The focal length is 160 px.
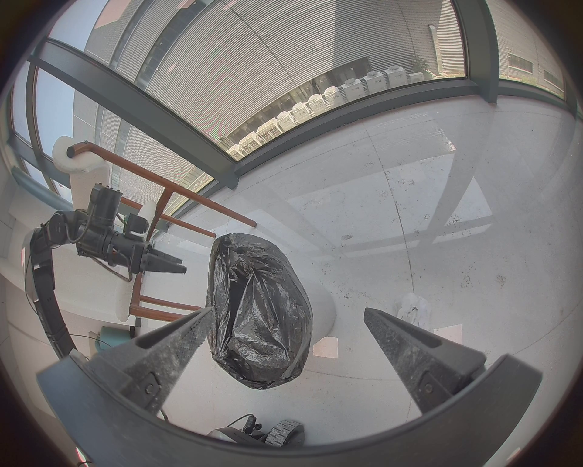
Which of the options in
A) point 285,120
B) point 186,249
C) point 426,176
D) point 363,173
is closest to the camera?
point 426,176

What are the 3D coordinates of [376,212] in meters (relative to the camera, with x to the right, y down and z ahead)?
(0.262, -0.065, 0.443)

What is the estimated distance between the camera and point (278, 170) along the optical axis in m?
0.778

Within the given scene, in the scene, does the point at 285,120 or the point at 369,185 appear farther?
the point at 285,120

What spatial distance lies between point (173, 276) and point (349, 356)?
4.603 feet

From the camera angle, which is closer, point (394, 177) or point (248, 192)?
point (394, 177)

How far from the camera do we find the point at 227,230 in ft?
2.802

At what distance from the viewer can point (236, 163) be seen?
0.971 metres

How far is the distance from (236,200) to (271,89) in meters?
0.619

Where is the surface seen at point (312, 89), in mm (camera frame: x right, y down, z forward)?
(102, -655, 556)

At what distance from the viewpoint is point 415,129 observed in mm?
443

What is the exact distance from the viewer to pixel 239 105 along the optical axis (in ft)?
2.052

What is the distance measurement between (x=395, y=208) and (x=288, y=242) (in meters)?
0.370

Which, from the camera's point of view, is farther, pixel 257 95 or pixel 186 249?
pixel 186 249

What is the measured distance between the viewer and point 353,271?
422 millimetres

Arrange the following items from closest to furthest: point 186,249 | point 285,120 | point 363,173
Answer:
point 363,173 < point 285,120 < point 186,249

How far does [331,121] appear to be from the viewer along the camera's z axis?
653 mm

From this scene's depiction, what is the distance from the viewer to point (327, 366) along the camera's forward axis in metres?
0.351

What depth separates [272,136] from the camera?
2.705 ft

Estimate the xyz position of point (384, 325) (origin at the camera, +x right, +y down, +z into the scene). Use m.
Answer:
(0.050, 0.049, 0.069)

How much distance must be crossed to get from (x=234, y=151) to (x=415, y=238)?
1033mm

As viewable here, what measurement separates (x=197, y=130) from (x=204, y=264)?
78.6 cm

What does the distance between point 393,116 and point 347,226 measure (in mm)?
570
